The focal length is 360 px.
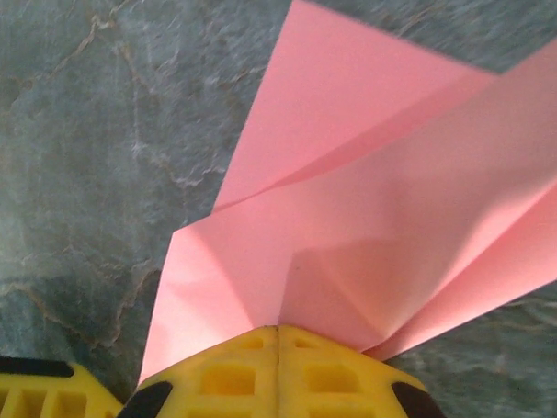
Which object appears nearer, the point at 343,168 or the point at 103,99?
the point at 343,168

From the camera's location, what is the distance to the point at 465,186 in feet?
0.222

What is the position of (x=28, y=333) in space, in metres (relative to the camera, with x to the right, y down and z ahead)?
(-0.128, 0.064, 0.183)

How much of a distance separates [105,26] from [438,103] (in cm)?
12.2

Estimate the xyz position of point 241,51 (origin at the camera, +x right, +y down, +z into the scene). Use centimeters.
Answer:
(-1.0, -4.3, 9.8)

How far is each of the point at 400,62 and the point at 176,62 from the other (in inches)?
2.76

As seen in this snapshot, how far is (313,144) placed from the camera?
86mm

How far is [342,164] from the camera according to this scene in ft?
0.270

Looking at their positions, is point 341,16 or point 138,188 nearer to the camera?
point 341,16

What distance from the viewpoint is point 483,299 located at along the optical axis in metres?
0.068

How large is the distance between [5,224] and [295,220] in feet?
0.596

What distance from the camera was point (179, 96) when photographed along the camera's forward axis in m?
0.112

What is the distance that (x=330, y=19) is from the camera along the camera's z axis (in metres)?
0.083

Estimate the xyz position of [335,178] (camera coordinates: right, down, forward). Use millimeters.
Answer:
(13, -7, 83)

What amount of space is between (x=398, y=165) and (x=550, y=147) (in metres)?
0.026

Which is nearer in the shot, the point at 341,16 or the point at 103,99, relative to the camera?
the point at 341,16

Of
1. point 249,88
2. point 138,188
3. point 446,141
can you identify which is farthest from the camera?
point 138,188

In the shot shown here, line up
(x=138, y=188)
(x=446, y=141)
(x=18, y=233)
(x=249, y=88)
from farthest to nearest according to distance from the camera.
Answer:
(x=18, y=233), (x=138, y=188), (x=249, y=88), (x=446, y=141)

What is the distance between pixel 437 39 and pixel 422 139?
20 mm

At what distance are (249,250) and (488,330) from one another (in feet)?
0.190

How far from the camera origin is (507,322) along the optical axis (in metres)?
0.067

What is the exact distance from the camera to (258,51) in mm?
94

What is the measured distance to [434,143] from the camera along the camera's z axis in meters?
0.071
